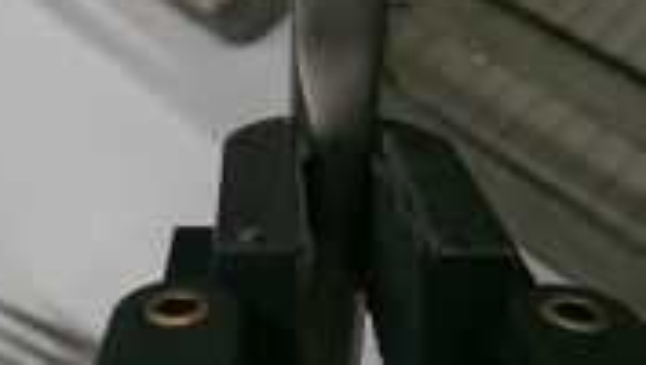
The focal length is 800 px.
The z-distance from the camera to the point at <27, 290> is 21.4 centimetres.
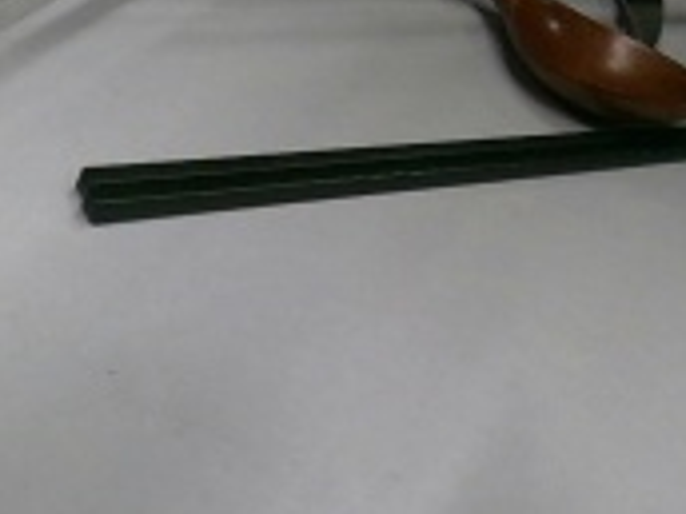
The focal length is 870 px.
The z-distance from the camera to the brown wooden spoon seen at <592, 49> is 24.3 centimetres.
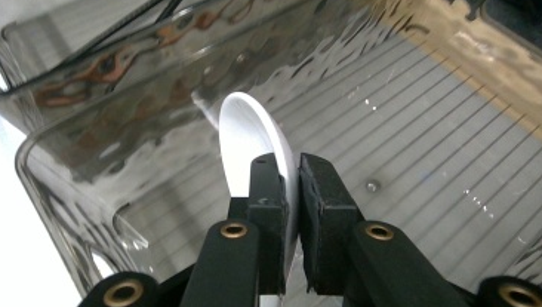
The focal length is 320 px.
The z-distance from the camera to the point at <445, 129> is 20.7 centimetres.
